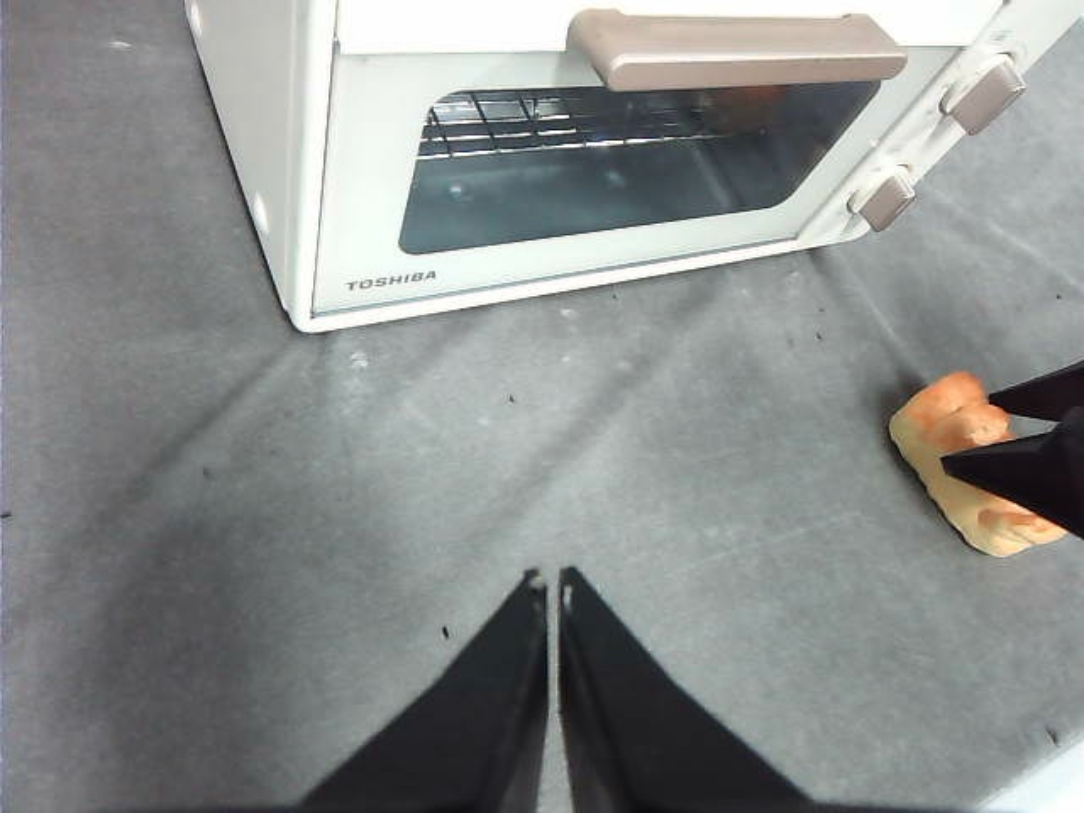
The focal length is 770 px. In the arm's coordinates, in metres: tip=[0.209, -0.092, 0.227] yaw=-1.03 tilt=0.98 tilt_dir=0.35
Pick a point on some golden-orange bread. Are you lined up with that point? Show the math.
Golden-orange bread: at (951, 415)
Where the gripper would land if it went straight down: (411, 767)
Offset right in the picture ≈ 0.270 m
Offset up in the picture ≈ 0.182 m
Picture right, in the arm's axes = (cos(yaw), sin(yaw)) = (cos(-1.03), sin(-1.03)) = (0.515, -0.857)
Picture up, in the arm's axes = (-sin(yaw), cos(yaw)) = (0.857, 0.515)
Move = offset right × picture right + offset up × picture up = 0.270 × (0.515, -0.857) + 0.182 × (0.857, 0.515) = (0.295, -0.138) m
Goal = tip + move = (0.209, -0.092) + (0.295, -0.138) = (0.504, -0.230) m
Distance to move = √(0.295² + (-0.138)²) = 0.326 m
Lined up (within 0.02 m)? 0.326 ≥ 0.02, so no
